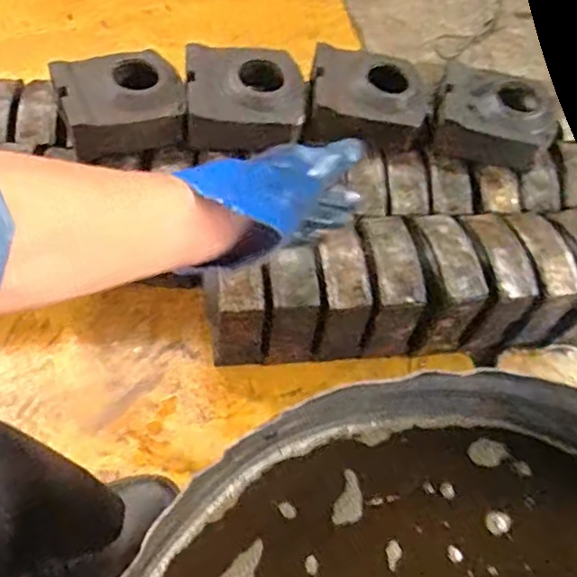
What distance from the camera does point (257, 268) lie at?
0.840 meters

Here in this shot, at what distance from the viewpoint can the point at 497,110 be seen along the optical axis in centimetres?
100.3

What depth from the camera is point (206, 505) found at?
526mm

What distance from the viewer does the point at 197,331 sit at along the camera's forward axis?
1006 millimetres

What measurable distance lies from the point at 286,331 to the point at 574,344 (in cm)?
53.7

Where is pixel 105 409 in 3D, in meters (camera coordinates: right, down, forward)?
(-0.278, 0.184, 0.929)

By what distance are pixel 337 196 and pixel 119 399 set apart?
516 millimetres

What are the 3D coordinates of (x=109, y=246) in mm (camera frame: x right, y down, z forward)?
(-120, -28, 411)

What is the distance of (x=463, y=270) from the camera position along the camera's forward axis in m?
0.888

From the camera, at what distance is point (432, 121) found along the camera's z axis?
39.34 inches

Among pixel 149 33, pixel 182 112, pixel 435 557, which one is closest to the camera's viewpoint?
pixel 435 557

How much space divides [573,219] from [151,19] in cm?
112.9

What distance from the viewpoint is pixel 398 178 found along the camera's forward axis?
0.984m

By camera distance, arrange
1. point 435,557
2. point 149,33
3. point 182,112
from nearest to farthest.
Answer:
point 435,557 < point 182,112 < point 149,33

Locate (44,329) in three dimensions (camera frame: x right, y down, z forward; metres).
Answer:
(-0.399, 0.067, 1.002)

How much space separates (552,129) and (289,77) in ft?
1.430

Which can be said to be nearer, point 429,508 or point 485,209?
point 429,508

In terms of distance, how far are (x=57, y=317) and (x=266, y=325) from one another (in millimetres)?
381

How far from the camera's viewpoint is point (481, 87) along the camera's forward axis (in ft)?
3.360

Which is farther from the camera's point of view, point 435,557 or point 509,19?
point 509,19

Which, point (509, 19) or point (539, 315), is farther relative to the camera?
point (509, 19)

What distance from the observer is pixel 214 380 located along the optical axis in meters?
0.958

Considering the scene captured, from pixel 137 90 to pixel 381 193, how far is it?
1.362ft
